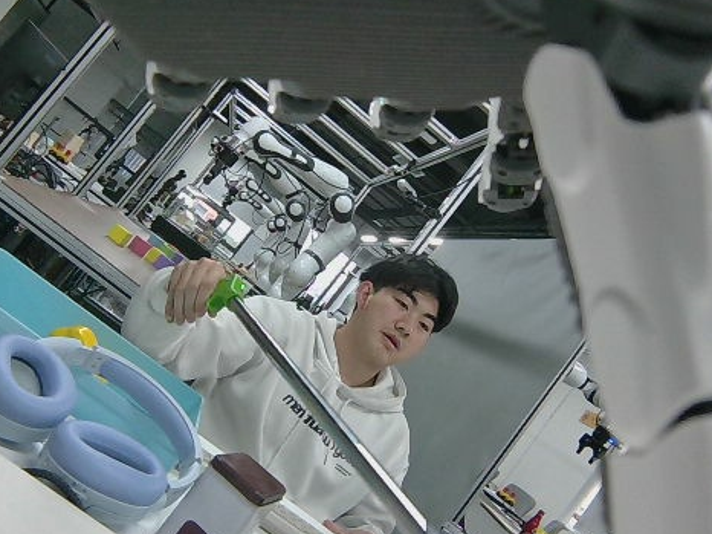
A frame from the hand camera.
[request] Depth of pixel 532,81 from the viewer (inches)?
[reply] approx. 3.3 inches
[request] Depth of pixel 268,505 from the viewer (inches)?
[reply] approx. 24.5 inches
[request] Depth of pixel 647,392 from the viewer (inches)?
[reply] approx. 3.1 inches
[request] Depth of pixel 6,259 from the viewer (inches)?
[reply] approx. 33.6 inches
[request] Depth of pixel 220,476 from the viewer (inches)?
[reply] approx. 23.7 inches
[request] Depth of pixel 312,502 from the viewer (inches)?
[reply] approx. 51.1 inches
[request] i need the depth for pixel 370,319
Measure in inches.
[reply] approx. 52.7 inches
